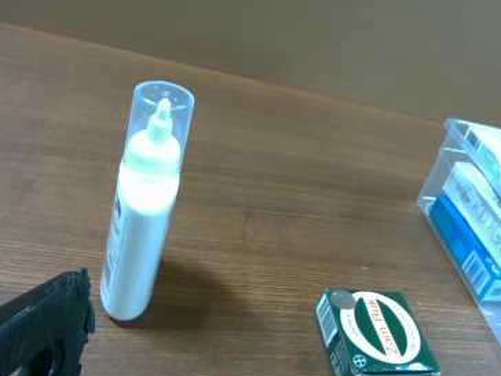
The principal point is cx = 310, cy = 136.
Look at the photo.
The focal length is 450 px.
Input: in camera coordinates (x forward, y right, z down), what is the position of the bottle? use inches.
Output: (8.6, -3.1, 0.9)
